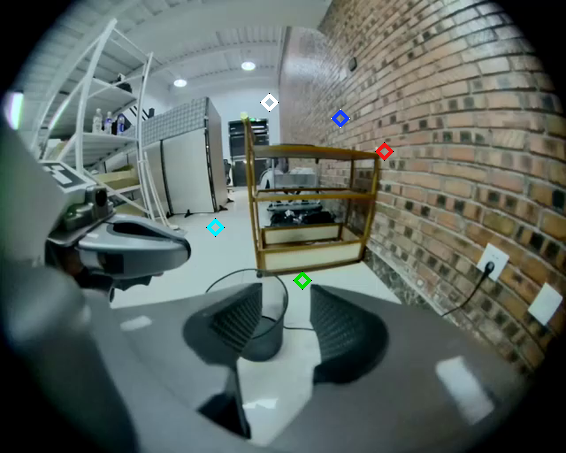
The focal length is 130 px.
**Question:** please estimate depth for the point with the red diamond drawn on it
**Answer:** 57.6 cm

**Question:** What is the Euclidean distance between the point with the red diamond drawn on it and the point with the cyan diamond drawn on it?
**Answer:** 164.4 cm

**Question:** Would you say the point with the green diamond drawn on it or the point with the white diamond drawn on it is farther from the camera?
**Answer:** the point with the white diamond drawn on it

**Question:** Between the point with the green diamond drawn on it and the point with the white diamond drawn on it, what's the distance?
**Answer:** 607.0 cm

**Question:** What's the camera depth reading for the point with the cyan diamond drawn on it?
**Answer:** 142.9 cm

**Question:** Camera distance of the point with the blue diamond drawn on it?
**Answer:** 90.5 cm

